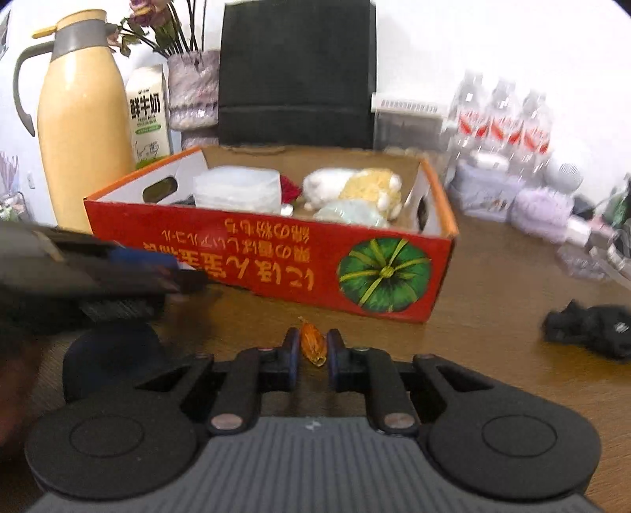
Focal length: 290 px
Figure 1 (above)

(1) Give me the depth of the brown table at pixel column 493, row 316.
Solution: Its depth is about 19.8 centimeters.
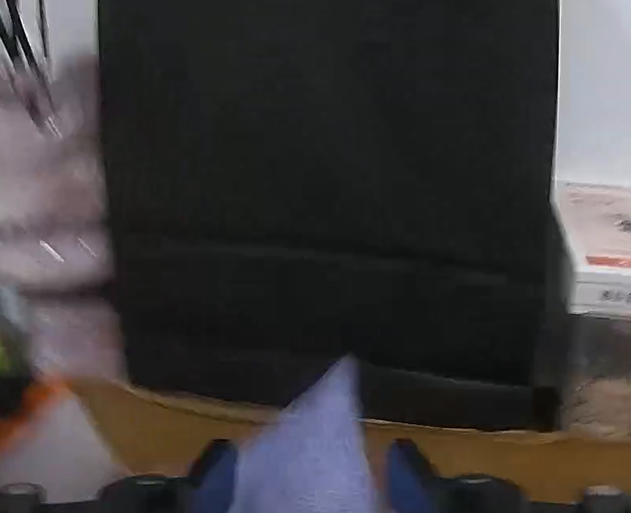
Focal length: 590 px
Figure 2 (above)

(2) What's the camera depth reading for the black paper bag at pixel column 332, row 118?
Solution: That's 28.1 centimeters.
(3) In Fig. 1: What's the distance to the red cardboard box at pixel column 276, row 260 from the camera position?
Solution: Depth: 18.9 centimeters.
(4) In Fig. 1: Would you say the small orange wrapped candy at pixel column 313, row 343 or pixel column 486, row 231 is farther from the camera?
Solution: It would be pixel column 486, row 231.
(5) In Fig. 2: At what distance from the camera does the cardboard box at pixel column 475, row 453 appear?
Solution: The cardboard box at pixel column 475, row 453 sits about 24.4 centimeters away.
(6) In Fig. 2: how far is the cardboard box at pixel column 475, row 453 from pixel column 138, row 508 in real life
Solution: The distance is about 19.7 centimeters.
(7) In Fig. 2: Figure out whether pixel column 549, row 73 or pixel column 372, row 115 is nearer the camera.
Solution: Should be pixel column 549, row 73.
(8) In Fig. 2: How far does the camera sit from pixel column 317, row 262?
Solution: That's 30.8 centimeters.
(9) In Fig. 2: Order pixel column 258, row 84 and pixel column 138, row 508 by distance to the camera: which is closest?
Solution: The nearer one is pixel column 138, row 508.
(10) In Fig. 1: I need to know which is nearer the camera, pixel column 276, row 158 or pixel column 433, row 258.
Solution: Should be pixel column 433, row 258.
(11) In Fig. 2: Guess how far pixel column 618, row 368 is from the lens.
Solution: That's 27.2 centimeters.
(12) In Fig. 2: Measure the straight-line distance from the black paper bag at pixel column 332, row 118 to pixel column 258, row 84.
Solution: Just about 4.1 centimeters.
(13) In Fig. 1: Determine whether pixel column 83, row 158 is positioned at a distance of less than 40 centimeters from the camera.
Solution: Yes
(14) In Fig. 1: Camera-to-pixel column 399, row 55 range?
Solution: Its depth is about 38.9 centimeters.
